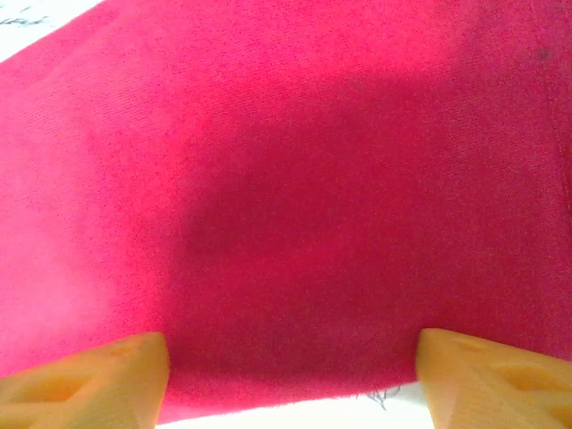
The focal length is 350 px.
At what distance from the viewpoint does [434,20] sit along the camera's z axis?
91 mm

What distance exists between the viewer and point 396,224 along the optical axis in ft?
0.306

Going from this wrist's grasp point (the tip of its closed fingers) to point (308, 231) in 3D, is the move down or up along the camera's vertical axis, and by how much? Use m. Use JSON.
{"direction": "up", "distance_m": 0.031}

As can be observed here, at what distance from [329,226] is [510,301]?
0.051 m

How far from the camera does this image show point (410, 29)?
0.300 ft

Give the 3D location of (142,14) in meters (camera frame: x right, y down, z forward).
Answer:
(-0.042, -0.057, 0.099)

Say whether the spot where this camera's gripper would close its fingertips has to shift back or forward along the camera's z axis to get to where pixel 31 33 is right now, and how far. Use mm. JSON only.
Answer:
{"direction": "forward", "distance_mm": 23}

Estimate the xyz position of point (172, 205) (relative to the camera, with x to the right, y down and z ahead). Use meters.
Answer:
(-0.033, -0.003, 0.099)

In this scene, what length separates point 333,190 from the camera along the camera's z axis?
95 millimetres

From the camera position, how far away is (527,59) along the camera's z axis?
0.287ft

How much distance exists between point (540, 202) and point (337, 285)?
5.6 centimetres

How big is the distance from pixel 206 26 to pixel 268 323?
8.5cm

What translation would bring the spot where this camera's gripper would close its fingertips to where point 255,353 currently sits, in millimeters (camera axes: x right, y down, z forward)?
(-10, 3, 3)

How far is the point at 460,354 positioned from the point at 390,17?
0.085m

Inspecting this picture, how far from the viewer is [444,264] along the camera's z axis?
92 mm

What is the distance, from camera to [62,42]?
10.6 centimetres

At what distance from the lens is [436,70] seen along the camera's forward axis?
0.299ft

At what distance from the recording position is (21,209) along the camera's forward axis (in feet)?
0.348

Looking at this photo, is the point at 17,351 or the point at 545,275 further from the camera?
the point at 17,351

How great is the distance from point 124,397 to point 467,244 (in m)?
0.088

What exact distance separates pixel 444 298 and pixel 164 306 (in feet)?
0.253

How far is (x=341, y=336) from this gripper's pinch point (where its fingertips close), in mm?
14

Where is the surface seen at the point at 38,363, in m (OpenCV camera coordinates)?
(-0.077, 0.046, 0.107)
